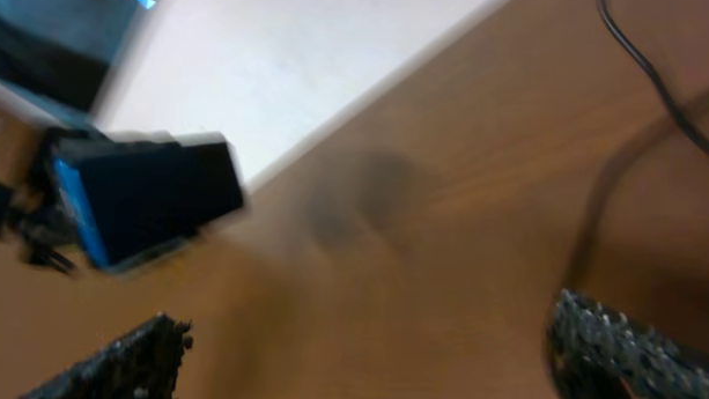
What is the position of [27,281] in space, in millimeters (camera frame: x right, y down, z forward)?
(-708, 178, 799)

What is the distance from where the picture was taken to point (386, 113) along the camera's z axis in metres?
0.570

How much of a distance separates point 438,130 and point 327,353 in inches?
10.58

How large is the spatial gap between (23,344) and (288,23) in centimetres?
82.5

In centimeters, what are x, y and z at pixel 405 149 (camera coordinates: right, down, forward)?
(6.3, -6.2, 47.0)

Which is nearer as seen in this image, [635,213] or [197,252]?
[635,213]

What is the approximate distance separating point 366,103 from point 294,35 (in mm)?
164

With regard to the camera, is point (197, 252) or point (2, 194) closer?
point (2, 194)

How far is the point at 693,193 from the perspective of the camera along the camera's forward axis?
203 mm

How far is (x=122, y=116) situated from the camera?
841 mm

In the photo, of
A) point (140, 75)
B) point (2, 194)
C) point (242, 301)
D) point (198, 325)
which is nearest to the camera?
point (2, 194)

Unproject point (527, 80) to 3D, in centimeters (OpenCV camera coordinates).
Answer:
(16.9, -11.6, 36.5)

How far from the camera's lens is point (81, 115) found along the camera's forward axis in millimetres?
1002

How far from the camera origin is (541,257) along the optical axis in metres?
0.248

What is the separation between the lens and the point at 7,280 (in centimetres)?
78.1

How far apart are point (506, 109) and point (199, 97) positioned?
1.995ft

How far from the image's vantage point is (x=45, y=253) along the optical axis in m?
0.358

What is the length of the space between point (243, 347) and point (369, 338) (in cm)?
23.5

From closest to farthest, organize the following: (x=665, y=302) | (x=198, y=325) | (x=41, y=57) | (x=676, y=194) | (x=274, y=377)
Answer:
(x=665, y=302), (x=676, y=194), (x=274, y=377), (x=198, y=325), (x=41, y=57)

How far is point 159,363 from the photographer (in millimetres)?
85

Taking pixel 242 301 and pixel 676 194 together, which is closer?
pixel 676 194

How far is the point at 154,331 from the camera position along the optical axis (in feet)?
0.274

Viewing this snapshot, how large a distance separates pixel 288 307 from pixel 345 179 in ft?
0.640
